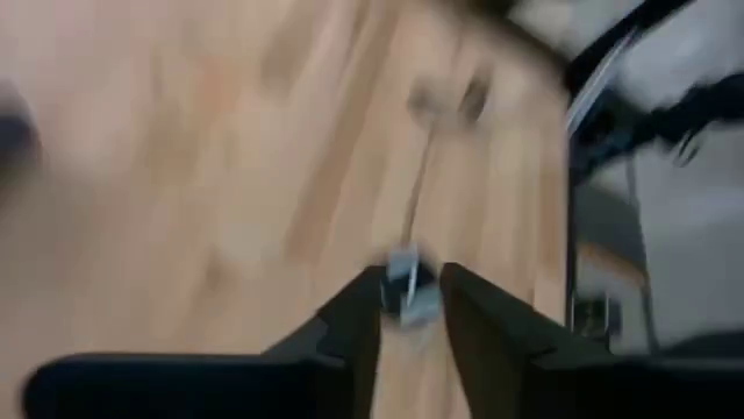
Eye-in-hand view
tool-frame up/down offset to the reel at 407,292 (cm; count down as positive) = 14.2
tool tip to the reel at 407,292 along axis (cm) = 22.1
